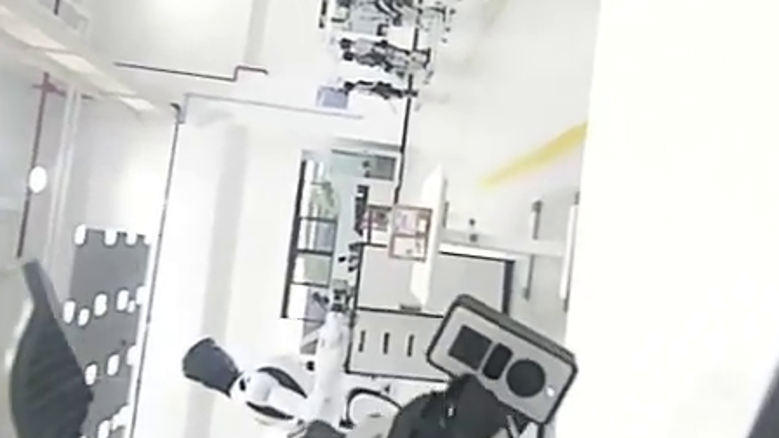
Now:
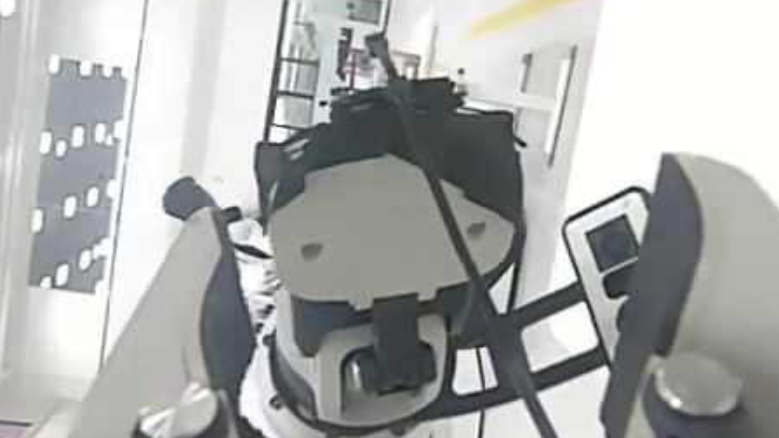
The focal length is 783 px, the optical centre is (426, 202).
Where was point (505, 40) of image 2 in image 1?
[513, 190]
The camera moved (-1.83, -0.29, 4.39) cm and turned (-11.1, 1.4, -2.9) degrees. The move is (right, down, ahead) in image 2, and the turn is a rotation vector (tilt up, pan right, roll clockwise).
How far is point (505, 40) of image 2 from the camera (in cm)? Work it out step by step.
Match in image 1: (513, 190)
Lens distortion: small
Corrected for the turn = (513, 190) rotated by (11.1, -1.4, 2.9) degrees = (500, 40)
Disparity in x = 500 − 505 = -5 px, too small to triangulate
Estimated depth ≈ 413.6 cm
